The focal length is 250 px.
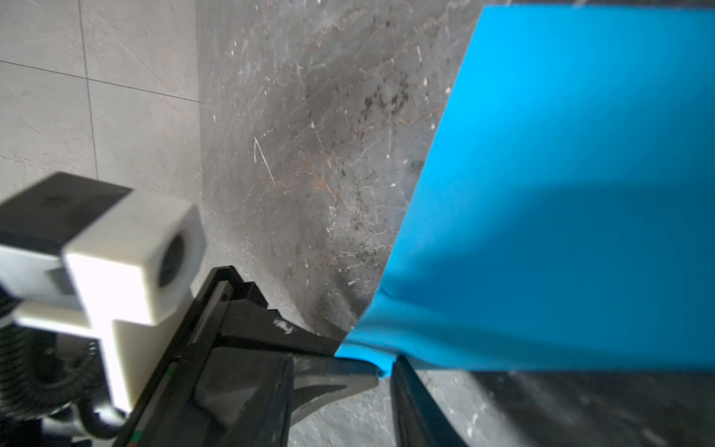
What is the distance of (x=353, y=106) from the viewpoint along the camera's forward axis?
0.449ft

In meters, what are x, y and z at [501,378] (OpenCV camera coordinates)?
(0.054, 0.049, 0.085)

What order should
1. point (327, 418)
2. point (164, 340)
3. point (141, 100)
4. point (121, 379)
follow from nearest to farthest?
point (121, 379), point (164, 340), point (327, 418), point (141, 100)

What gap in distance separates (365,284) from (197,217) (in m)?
0.09

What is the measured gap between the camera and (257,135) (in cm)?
25.4

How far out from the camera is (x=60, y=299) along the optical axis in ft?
0.24

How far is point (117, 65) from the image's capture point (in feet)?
1.62

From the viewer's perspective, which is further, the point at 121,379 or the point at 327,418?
the point at 327,418

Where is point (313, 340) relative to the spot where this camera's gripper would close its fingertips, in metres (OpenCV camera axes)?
(-0.014, 0.005, 0.034)

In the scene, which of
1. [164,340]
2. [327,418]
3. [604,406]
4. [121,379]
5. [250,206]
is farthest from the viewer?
[250,206]

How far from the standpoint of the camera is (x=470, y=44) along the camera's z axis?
0.275 ft

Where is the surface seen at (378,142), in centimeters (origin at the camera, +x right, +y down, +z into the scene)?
(1.8, -3.8, 12.4)

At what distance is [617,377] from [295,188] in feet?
0.59

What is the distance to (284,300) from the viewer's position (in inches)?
8.96

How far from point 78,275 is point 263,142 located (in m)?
0.20

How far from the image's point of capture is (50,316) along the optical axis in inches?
2.99

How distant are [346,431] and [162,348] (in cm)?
12.0

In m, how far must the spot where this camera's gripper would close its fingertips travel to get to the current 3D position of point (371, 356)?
0.03

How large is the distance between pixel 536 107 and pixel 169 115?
2.234 feet

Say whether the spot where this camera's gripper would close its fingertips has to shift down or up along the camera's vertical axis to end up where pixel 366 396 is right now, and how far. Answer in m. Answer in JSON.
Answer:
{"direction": "down", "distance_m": 0.042}

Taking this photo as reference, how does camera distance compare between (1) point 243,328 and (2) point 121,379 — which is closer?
(2) point 121,379

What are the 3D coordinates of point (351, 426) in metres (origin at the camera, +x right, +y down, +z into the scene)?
(0.006, 0.118, 0.156)

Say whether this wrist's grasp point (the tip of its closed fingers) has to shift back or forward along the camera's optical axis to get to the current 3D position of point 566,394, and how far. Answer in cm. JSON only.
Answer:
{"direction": "back", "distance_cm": 2.3}

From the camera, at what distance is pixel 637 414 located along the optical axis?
61mm

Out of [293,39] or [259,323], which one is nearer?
[259,323]

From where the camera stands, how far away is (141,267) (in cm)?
6.9

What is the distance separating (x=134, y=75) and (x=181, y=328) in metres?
0.61
